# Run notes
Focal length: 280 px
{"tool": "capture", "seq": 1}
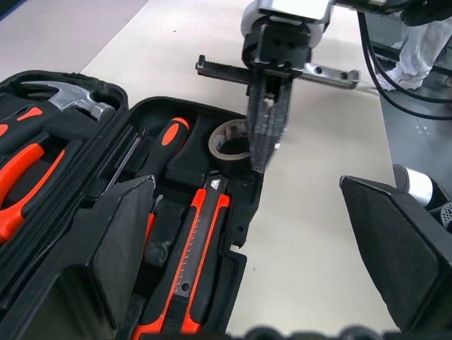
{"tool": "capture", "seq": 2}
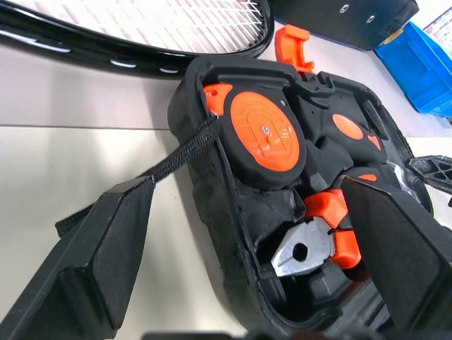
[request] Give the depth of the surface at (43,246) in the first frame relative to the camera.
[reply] 18.5 cm.
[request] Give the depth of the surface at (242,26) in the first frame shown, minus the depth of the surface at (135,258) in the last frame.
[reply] 11.7 cm.
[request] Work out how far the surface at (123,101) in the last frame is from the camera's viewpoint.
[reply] 14.5 cm.
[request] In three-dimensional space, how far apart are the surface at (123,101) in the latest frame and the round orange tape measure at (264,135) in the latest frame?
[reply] 7.6 cm.
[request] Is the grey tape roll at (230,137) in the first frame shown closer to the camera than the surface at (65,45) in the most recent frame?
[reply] No.
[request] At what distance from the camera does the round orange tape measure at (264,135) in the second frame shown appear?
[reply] 14.0 cm.
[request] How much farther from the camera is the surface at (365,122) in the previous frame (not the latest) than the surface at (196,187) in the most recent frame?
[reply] 18.6 cm.
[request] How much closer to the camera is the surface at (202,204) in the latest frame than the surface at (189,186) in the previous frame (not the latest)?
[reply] 10.4 cm.
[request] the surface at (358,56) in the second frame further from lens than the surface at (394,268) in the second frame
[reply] Yes.
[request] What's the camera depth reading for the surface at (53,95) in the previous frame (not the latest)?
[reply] 28.5 cm.
